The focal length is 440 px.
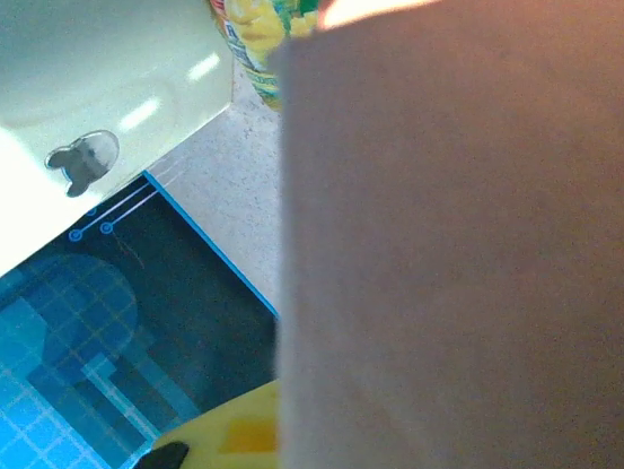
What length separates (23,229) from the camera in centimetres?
25.1

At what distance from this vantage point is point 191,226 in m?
0.715

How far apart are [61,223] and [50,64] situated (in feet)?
0.338

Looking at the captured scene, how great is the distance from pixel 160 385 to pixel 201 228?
232 mm

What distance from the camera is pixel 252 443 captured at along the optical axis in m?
0.070

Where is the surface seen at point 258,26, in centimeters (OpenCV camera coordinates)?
(-2.4, -9.5, 20.1)

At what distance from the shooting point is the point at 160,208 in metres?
0.707

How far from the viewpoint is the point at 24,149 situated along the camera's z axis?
215mm

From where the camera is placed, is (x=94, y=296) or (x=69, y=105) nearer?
(x=69, y=105)

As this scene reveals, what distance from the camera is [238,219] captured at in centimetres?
50.7

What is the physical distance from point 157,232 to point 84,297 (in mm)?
140

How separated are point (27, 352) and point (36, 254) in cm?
13.3

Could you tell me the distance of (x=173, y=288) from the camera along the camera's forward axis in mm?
680

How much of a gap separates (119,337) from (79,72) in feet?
1.649

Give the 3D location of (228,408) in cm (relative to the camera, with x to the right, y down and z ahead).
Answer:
(-1.4, 2.9, 7.3)

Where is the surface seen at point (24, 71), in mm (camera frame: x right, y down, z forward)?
(-136, -77, 207)

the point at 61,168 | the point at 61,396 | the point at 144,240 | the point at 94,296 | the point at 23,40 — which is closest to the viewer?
the point at 23,40

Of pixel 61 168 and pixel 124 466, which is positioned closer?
pixel 61 168

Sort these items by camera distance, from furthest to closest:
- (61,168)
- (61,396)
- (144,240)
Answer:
(144,240) → (61,396) → (61,168)

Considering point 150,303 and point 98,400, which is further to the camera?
point 150,303

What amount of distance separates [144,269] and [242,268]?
0.159 m

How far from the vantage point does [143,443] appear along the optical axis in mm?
612

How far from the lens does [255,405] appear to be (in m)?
0.075
